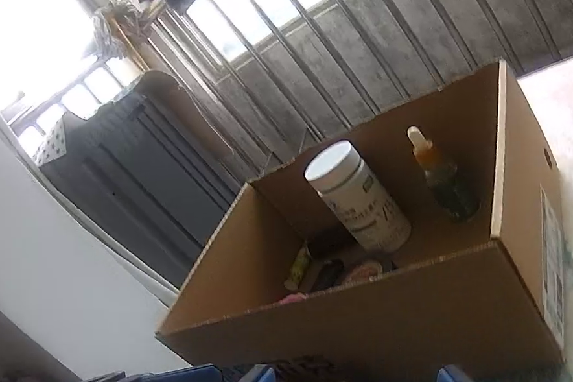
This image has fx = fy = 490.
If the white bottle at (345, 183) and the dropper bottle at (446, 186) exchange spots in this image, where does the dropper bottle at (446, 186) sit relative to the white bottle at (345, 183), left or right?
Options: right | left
left
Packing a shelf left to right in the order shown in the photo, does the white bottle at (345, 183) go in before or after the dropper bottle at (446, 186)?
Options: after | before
before
